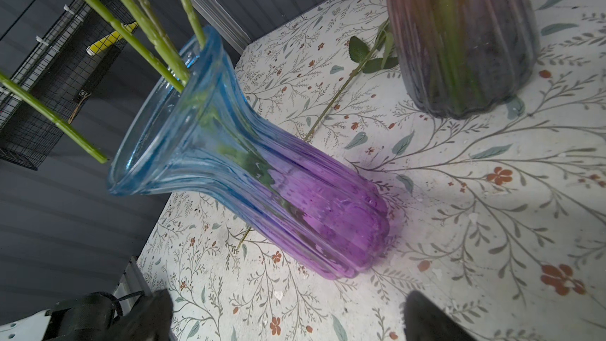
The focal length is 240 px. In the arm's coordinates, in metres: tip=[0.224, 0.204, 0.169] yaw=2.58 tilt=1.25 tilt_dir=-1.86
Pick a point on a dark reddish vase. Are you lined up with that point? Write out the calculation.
Dark reddish vase: at (463, 35)
Where the gripper would land if lowered vertically: (412, 339)
Offset right in the picture ~ 0.121 m
Offset up in the picture ~ 0.160 m
Picture right, in the arm's axes = (cos(yaw), sin(yaw)) = (cos(2.58), sin(2.58)) = (-0.846, 0.533)
Picture up, in the arm's axes = (-sin(yaw), cos(yaw)) = (-0.533, -0.846)
Move = offset right * picture right + offset up * picture up = 0.121 * (-0.846, 0.533) + 0.160 * (-0.533, -0.846) = (-0.188, -0.071) m
New position = tip + move = (0.224, 0.204) + (-0.188, -0.071) = (0.036, 0.133) m
Length of the move = sqrt((-0.188)**2 + (-0.071)**2) = 0.201 m
Lined up (within 0.02 m)? 0.201 >= 0.02, so no
